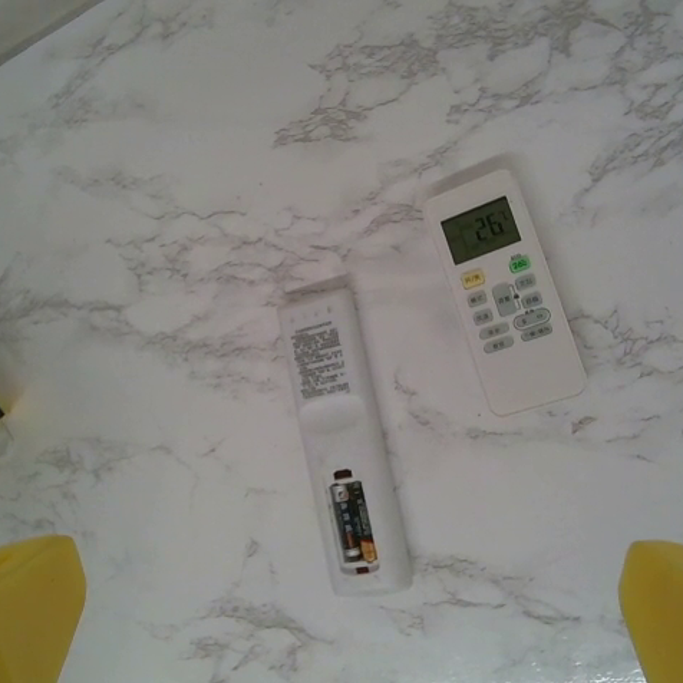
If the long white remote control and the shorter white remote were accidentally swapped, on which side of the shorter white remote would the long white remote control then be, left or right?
Right.

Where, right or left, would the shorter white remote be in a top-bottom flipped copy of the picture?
Right.

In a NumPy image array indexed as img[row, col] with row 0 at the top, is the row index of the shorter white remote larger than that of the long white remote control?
No.

